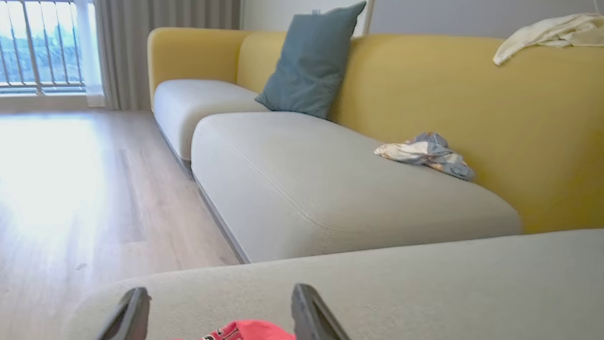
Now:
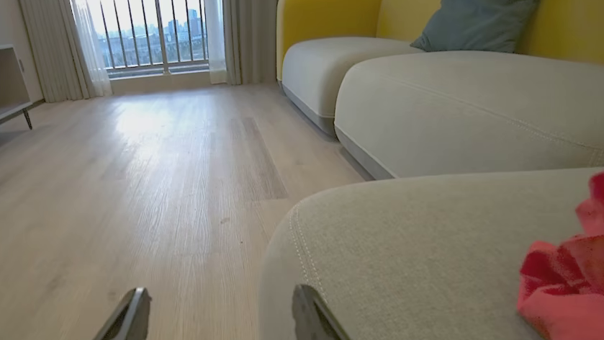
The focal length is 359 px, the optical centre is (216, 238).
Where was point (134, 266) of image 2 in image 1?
out of view
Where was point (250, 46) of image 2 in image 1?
[128, 74]
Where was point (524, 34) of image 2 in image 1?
[333, 103]
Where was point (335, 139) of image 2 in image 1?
[193, 180]
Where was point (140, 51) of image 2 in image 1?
[9, 69]
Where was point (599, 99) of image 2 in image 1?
[344, 182]
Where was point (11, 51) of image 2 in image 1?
out of view
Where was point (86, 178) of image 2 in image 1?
out of view
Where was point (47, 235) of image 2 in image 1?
out of view
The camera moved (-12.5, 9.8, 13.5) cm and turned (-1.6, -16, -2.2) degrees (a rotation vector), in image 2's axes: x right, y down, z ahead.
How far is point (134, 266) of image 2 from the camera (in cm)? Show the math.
Match in image 1: out of view, so can't triangulate
Estimated depth ≈ 90.2 cm
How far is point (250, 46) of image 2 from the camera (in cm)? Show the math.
Match in image 1: (128, 74)
Lens distortion: small
Without the rotation = (128, 74) rotated by (1.6, 16, 2.2) degrees = (236, 65)
Shift in y = 65 - 46 = 19 px
Pixels from centre = 65 - 238 = -173 px
Depth = (focal length × move down - pixels from centre × move ahead) / shift = (359 × 9.8 - (-173) × 13.5) / 19 = (3518.2 - (-2335.5)) / 19 = 5853.7 / 19 = 308.1 cm
